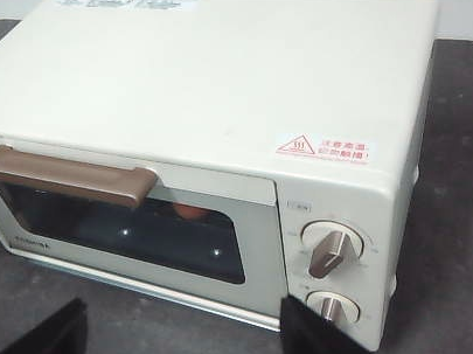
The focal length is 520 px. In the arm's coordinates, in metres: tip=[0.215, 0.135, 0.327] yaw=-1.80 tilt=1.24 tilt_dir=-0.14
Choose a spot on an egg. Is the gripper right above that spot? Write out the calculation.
Egg: at (194, 212)
Going straight down, the gripper lands: below the picture
Error right in the picture ≈ -0.030 m
Error up in the picture ≈ 0.195 m
Picture right, in the arm's axes = (cos(yaw), sin(yaw)) = (cos(-1.80), sin(-1.80)) = (-0.227, -0.974)
Picture up, in the arm's axes = (-sin(yaw), cos(yaw)) = (0.974, -0.227)
Move = error right × picture right + error up × picture up = -0.030 × (-0.227, -0.974) + 0.195 × (0.974, -0.227) = (0.197, -0.015) m
New position = tip + move = (0.215, 0.135) + (0.197, -0.015) = (0.412, 0.120) m
Length of the move = √(0.197² + (-0.015)²) = 0.198 m
Lined up (within 0.02 m)? 0.198 ≥ 0.02, so no
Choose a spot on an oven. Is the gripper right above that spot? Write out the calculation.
Oven: at (218, 84)
Going straight down, the gripper lands: below the picture
Error right in the picture ≈ 0.003 m
Error up in the picture ≈ 0.251 m
Picture right, in the arm's axes = (cos(yaw), sin(yaw)) = (cos(-1.80), sin(-1.80)) = (-0.227, -0.974)
Picture up, in the arm's axes = (-sin(yaw), cos(yaw)) = (0.974, -0.227)
Move = error right × picture right + error up × picture up = 0.003 × (-0.227, -0.974) + 0.251 × (0.974, -0.227) = (0.244, -0.060) m
New position = tip + move = (0.215, 0.135) + (0.244, -0.060) = (0.459, 0.075) m
Length of the move = √(0.244² + (-0.060)²) = 0.251 m
Lined up (within 0.02 m)? 0.251 ≥ 0.02, so no
